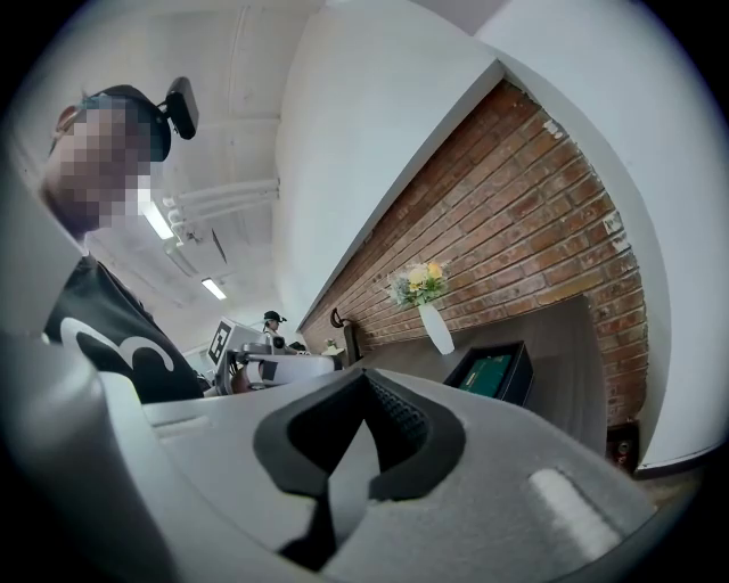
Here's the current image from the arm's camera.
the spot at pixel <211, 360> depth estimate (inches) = 6.4
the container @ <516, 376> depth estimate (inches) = 8.0
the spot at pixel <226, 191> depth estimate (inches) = 53.9
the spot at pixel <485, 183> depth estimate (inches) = 17.5
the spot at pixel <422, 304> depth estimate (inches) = 22.0
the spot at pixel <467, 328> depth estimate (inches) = 26.4
